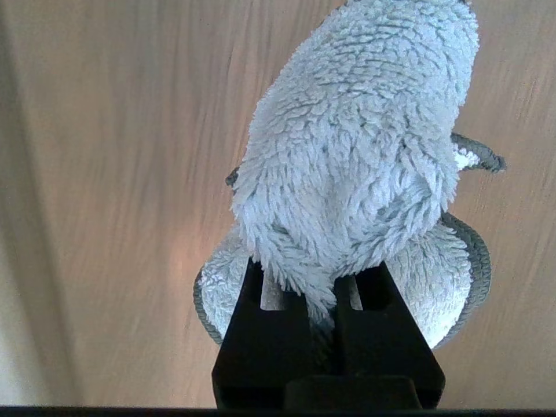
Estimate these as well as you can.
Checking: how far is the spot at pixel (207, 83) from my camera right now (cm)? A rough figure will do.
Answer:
31 centimeters.
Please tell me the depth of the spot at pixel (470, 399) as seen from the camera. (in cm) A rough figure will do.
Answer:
43 centimeters.
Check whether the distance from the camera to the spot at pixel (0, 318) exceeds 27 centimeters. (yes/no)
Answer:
Yes.
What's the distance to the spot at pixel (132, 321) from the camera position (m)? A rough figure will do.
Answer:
0.45 meters.
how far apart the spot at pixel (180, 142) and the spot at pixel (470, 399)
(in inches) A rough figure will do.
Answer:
17 inches.
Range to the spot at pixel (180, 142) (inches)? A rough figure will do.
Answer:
13 inches.
